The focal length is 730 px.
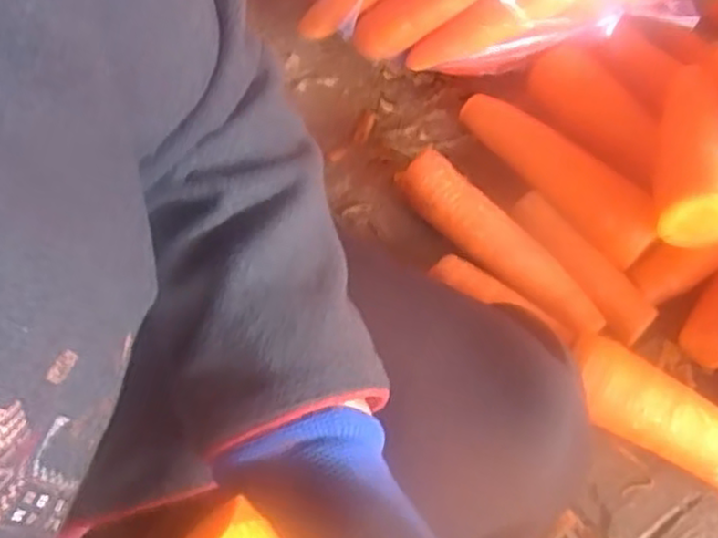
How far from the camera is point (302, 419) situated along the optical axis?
0.278 metres

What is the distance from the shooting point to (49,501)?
249 mm

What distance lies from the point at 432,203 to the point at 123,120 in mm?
347

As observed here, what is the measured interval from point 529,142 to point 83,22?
1.501ft

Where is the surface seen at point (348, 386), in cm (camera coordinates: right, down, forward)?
(-0.4, 4.6, 28.7)

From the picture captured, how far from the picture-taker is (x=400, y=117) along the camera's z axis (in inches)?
25.27

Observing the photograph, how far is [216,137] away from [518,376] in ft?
0.718

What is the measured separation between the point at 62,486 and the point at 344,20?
472 mm

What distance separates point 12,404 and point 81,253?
0.045m

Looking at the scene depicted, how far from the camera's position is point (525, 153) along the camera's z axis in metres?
0.592

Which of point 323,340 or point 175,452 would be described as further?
point 175,452

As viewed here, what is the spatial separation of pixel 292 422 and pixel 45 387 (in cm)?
9.7

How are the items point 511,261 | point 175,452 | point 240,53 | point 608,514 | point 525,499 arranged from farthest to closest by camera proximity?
point 511,261
point 608,514
point 525,499
point 175,452
point 240,53

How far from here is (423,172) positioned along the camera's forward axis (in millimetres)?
561

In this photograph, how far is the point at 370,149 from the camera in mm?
614

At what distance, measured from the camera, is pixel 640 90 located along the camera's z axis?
0.619 m

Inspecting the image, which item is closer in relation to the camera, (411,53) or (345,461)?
(345,461)

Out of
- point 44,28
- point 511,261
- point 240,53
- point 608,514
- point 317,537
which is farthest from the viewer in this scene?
point 511,261

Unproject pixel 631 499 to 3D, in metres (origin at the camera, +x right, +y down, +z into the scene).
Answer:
(0.181, 0.152, 0.475)

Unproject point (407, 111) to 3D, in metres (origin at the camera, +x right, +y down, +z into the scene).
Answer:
(0.044, -0.144, 0.663)

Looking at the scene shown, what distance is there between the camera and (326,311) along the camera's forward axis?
0.296m

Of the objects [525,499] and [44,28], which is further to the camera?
[525,499]

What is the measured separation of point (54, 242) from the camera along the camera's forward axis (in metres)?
0.194
